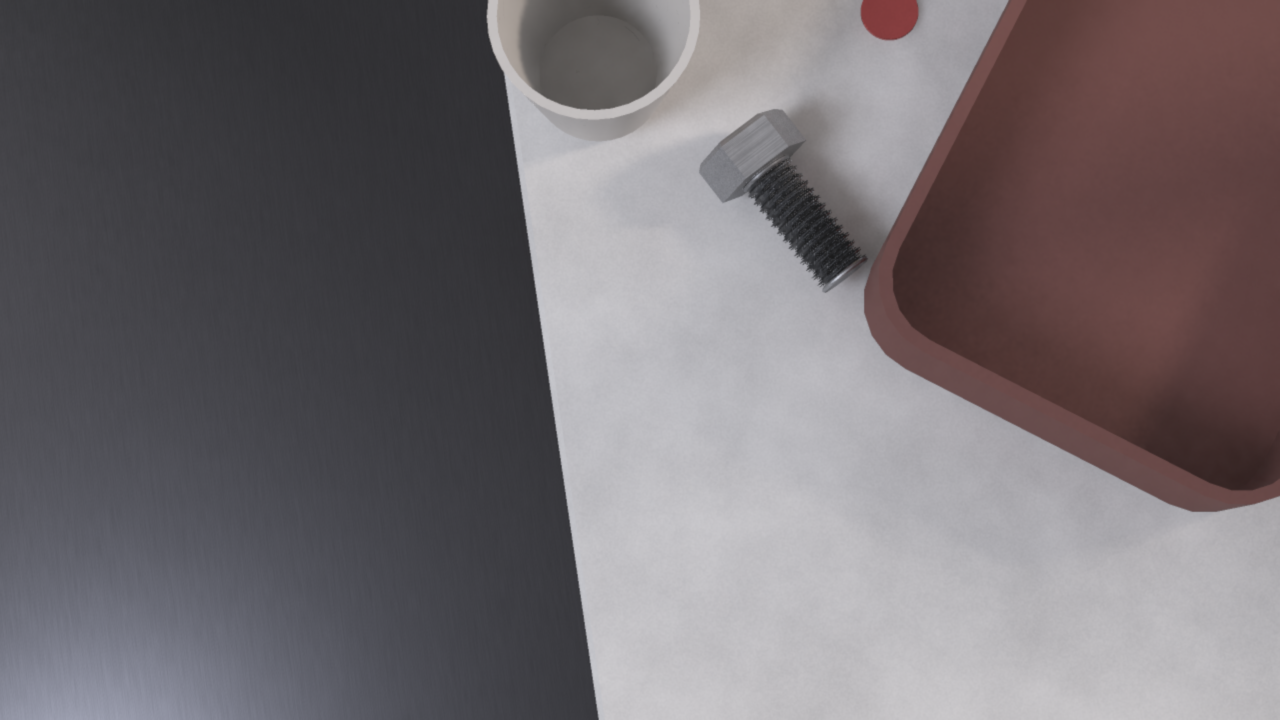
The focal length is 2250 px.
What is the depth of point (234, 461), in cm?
159.5
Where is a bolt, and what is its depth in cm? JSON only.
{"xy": [781, 193], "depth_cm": 75.8}
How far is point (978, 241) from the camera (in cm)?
77.4
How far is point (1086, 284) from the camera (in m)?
0.772
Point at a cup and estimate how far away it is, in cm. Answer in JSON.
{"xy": [594, 58], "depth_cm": 78.2}
